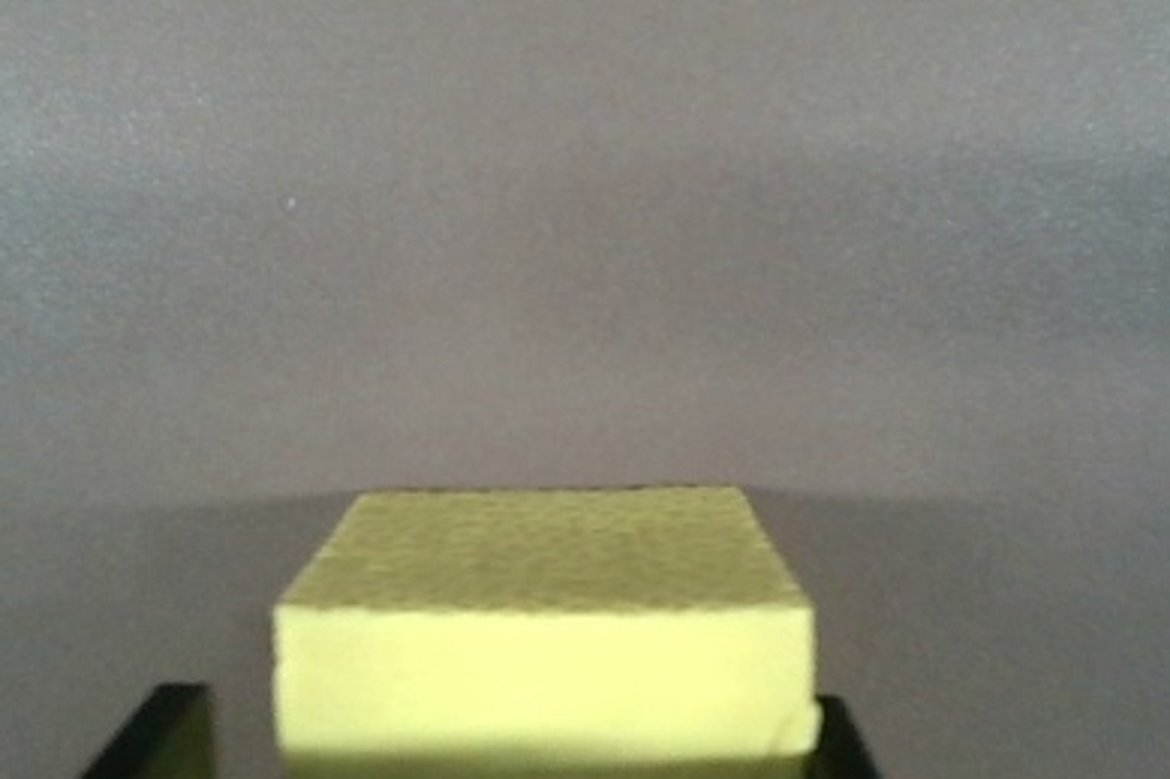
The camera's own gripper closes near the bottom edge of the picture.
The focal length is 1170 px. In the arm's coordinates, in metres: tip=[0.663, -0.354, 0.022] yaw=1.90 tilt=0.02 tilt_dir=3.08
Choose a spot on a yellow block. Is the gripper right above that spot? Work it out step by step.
Yellow block: pixel (539, 618)
Going straight down, the gripper lands at: (498, 769)
Offset right in the image ≈ 0.007 m
Offset up in the image ≈ 0.033 m
Image right, in the arm's axes = (cos(yaw), sin(yaw)) = (cos(1.90), sin(1.90)) = (-0.323, 0.946)
Image up, in the arm's axes = (-sin(yaw), cos(yaw)) = (-0.946, -0.323)
Move = offset right * image right + offset up * image up = 0.007 * (-0.323, 0.946) + 0.033 * (-0.946, -0.323) = (-0.033, -0.004) m
Target = tip + move = (0.663, -0.354) + (-0.033, -0.004) = (0.630, -0.358) m
Distance to move = sqrt((-0.033)^2 + (-0.004)^2) = 0.033 m
Lined up (within 0.02 m)? 0.033 >= 0.02, so no
